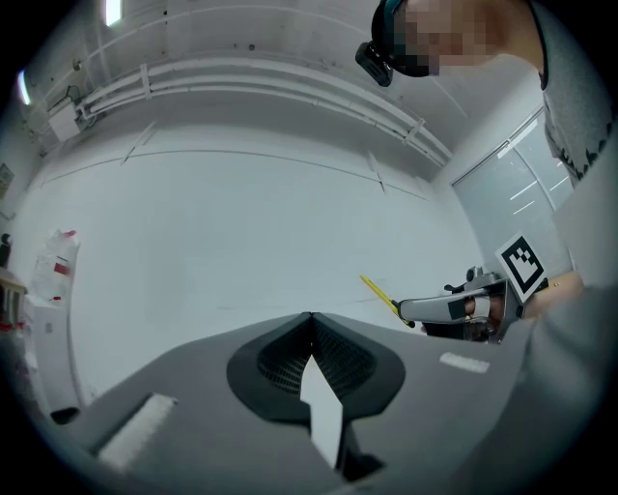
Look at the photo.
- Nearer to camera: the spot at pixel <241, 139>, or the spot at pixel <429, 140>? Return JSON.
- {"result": "spot at pixel <241, 139>"}
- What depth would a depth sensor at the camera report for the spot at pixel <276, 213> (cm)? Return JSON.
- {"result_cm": 84.9}
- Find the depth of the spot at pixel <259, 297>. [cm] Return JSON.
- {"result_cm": 65.6}
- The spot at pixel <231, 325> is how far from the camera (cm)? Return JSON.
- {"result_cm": 56.9}
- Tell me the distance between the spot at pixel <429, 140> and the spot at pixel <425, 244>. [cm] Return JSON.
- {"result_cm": 137.2}
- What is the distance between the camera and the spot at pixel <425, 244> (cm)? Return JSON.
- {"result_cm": 121.2}
